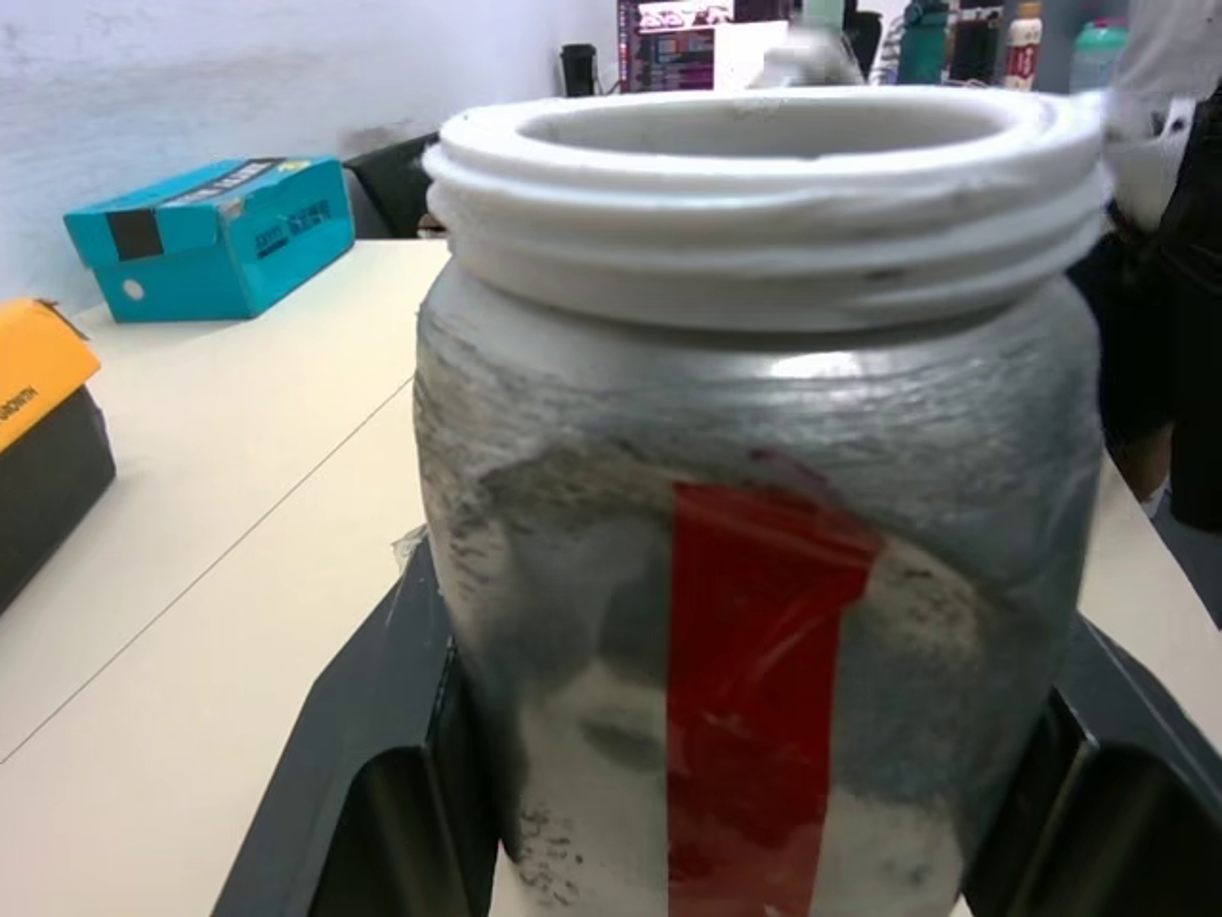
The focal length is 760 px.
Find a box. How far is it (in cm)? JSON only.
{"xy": [218, 239], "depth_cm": 58.6}
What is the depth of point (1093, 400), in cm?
6.1
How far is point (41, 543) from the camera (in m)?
0.323
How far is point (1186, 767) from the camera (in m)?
0.056
